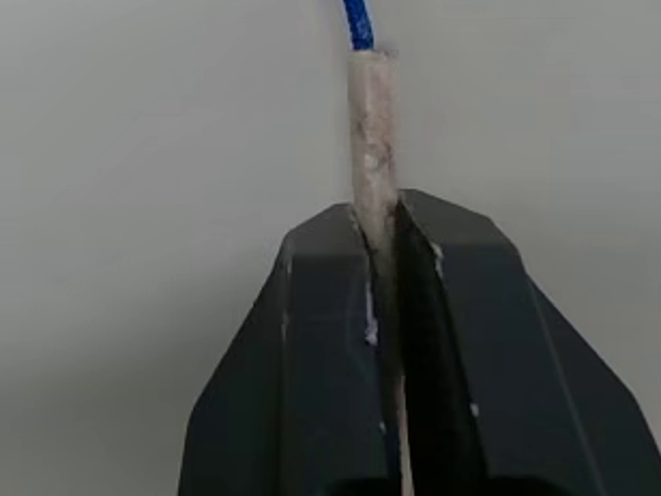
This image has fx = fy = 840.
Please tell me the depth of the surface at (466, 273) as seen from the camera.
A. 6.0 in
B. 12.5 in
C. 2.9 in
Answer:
C
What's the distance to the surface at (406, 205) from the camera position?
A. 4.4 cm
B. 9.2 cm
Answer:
B
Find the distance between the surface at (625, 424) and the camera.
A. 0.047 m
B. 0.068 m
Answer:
B
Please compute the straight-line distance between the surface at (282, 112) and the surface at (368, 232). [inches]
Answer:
0.8 in
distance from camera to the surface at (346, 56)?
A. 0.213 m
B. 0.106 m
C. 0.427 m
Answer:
B
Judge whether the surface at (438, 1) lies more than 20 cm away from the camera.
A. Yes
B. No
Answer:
B
